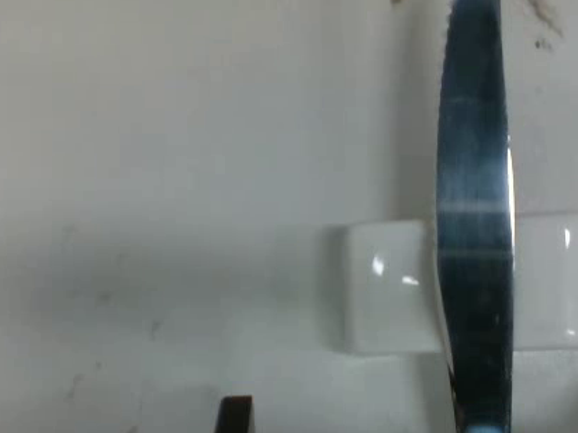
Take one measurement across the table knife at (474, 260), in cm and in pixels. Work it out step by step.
Actual size ~ 1.7 cm
Edge pixels: (436, 260), (514, 260)
Apparent size = 514 - 436 = 78 px
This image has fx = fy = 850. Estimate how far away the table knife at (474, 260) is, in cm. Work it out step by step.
Depth = focal length * actual size / apparent size = 850 * 1.7 / 78 = 18.5 cm
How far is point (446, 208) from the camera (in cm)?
19.0
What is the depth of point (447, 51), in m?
0.195
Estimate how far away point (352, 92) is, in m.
0.212
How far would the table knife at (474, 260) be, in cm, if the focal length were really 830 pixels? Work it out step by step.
Depth = focal length * actual size / apparent size = 830 * 1.7 / 78 = 18.1 cm
